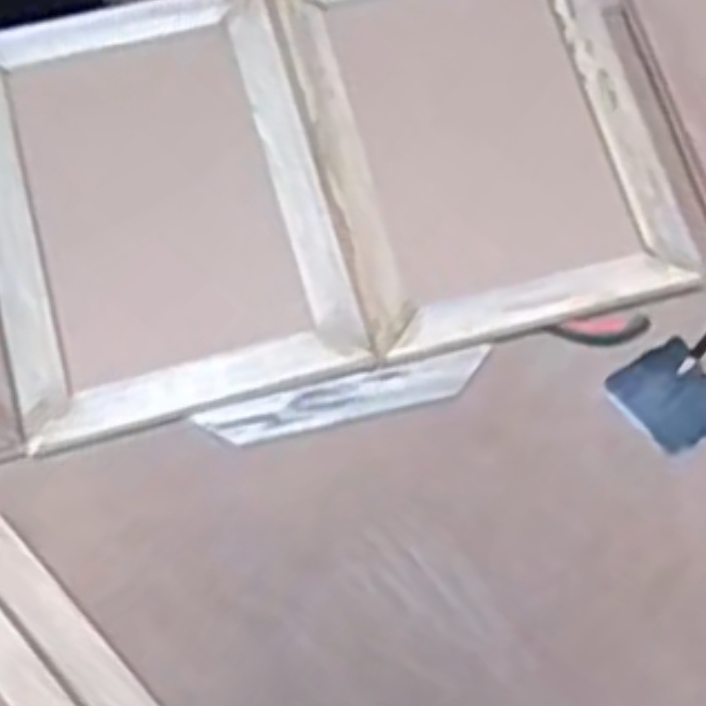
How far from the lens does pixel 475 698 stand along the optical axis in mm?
733

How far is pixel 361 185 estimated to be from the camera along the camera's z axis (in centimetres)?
86.1

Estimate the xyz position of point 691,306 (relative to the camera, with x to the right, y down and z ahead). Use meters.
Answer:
(0.209, -0.029, 0.820)

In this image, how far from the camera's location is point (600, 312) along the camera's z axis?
814mm

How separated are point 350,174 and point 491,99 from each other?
107 millimetres

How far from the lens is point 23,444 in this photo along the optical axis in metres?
0.799

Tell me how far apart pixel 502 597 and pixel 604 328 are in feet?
0.595

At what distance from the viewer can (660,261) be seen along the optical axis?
0.814 meters

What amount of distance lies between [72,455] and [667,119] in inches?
16.85

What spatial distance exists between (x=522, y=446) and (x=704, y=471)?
0.109 metres

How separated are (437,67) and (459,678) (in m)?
0.404

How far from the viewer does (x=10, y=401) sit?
0.808 m

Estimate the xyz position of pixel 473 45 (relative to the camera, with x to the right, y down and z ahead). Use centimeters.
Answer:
(8.1, -20.0, 90.8)

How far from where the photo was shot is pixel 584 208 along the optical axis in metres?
0.836

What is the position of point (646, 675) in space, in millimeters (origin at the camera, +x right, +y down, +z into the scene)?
(164, 180, 723)

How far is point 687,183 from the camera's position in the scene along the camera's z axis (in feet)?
2.777

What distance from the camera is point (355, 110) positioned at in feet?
2.921
